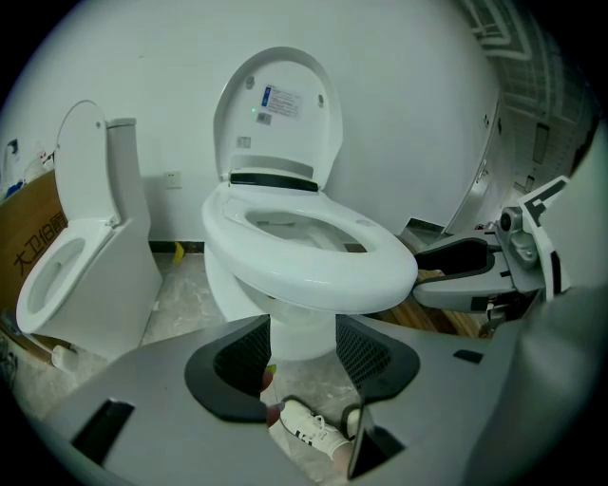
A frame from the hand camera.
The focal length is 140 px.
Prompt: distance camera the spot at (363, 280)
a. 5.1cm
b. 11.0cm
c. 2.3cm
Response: b

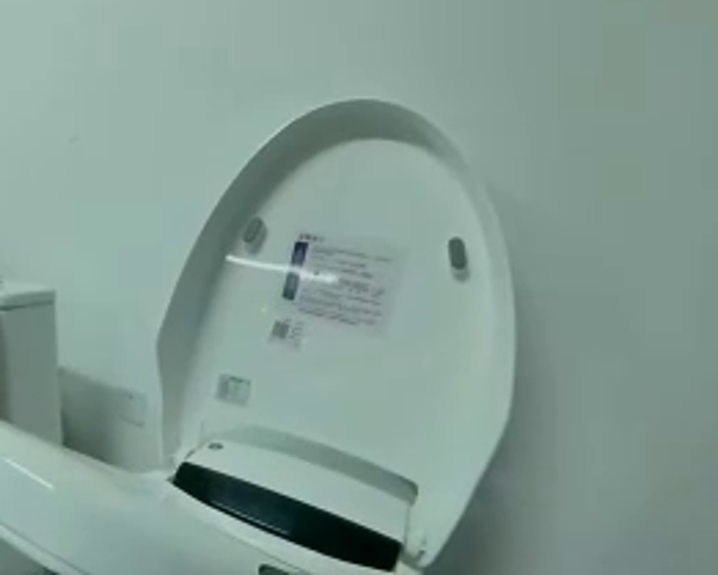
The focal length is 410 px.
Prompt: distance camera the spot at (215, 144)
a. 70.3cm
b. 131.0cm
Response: a

